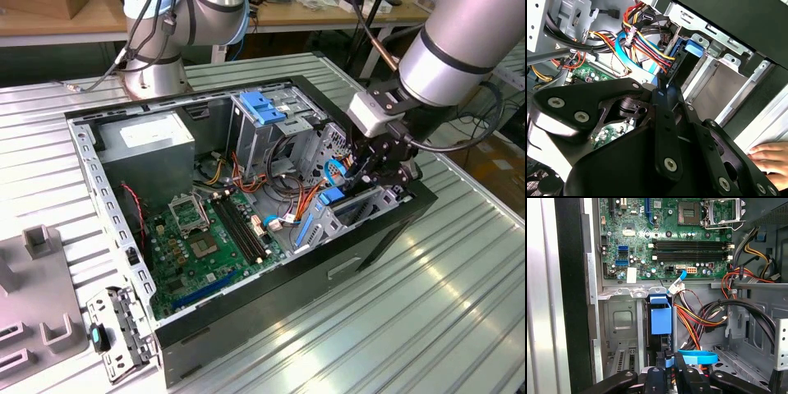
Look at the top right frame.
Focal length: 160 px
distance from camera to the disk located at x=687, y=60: 0.157 m
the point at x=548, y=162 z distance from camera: 0.070 m
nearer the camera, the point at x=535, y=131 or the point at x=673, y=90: the point at x=535, y=131
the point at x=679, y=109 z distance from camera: 0.127 m
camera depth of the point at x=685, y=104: 0.129 m
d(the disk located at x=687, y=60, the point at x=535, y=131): 0.131 m
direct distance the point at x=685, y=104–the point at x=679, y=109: 0.007 m
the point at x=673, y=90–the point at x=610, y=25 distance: 0.212 m
